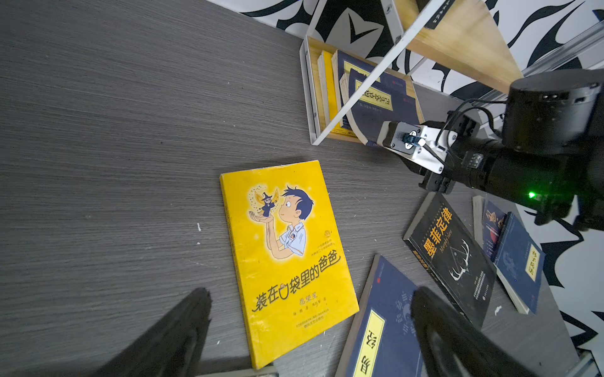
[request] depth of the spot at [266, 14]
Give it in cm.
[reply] 44.1 centimetres
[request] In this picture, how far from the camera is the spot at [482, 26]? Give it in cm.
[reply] 32.6 centimetres
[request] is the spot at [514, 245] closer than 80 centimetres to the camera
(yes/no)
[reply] yes
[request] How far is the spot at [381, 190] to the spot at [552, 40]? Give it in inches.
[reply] 27.2 inches
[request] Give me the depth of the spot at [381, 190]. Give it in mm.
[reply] 412 millimetres
